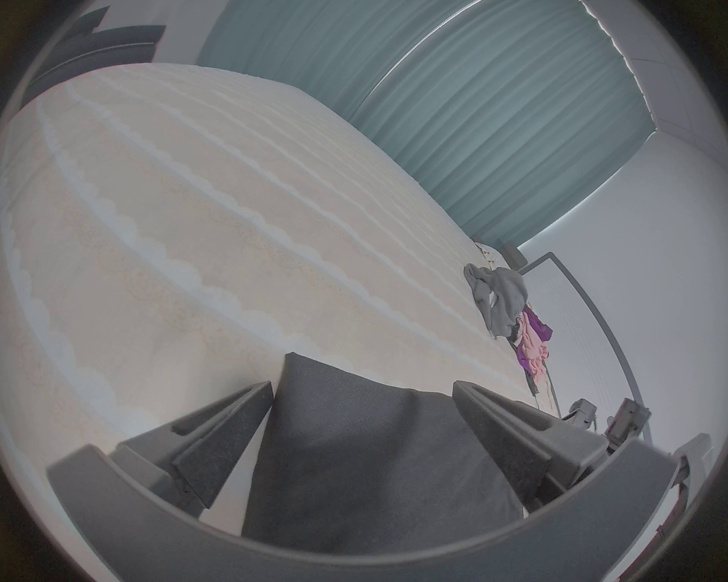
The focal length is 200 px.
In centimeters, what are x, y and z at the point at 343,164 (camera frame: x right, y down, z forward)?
(-4.1, -25.7, 35.4)

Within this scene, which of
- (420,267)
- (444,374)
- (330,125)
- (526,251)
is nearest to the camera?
(444,374)

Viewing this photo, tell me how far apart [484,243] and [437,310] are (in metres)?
1.685

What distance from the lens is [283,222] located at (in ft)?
0.533

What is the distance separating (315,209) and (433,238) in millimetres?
360

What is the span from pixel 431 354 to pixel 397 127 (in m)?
1.502

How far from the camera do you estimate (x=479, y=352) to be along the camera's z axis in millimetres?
298

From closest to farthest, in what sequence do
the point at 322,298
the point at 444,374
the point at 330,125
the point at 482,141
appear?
the point at 322,298
the point at 444,374
the point at 330,125
the point at 482,141

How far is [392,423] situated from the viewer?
0.368ft

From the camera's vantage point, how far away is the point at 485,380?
0.863ft

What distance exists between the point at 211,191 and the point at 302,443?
189 millimetres

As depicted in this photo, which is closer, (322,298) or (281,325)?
(281,325)

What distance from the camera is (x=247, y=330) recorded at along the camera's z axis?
3.93 inches

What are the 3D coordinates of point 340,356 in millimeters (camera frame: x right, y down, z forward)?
(-16, 45, 131)

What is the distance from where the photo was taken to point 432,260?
36.9cm

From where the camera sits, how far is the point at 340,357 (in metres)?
0.131

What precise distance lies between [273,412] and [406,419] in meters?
0.087

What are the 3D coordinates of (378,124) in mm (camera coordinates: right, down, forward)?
(105, -1154, 1103)

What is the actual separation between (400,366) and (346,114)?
1.604m

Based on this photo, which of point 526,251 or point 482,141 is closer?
point 482,141

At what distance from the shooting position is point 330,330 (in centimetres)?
13.8

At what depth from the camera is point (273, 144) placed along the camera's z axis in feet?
0.736

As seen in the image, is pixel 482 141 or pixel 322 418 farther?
pixel 482 141
